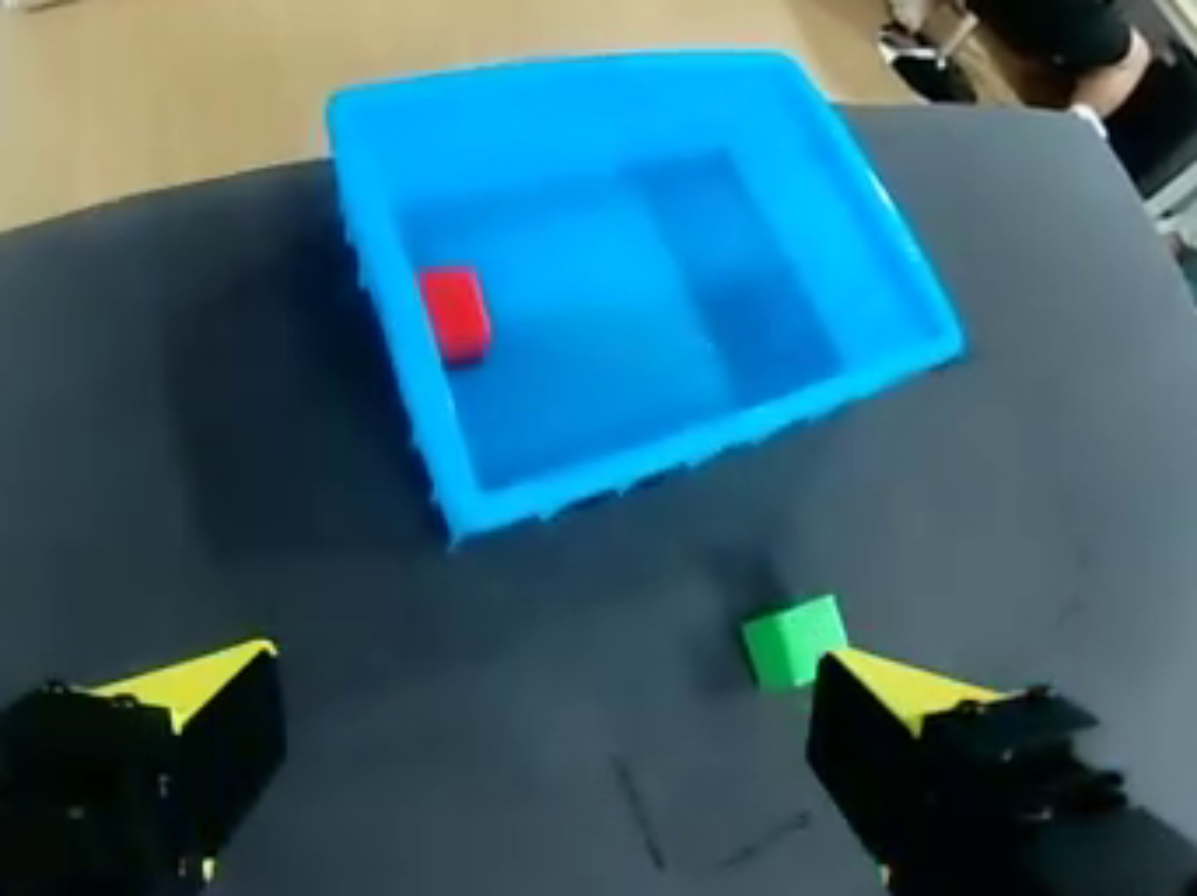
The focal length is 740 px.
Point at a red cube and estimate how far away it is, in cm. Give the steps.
Pixel: (453, 285)
Edges: (445, 269), (468, 361)
Apparent size = √((468 - 445)² + (361 - 269)²) = 95 px
Actual size ≈ 3.5 cm
Distance from the camera = focal length × actual size / apparent size = 740 × 3.5 / 95 = 27.3 cm
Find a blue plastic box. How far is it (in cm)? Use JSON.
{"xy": [701, 267], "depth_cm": 34.2}
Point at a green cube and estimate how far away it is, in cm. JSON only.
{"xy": [785, 642], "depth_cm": 25.4}
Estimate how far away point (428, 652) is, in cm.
25.2
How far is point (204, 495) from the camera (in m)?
0.255
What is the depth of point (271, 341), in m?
0.285
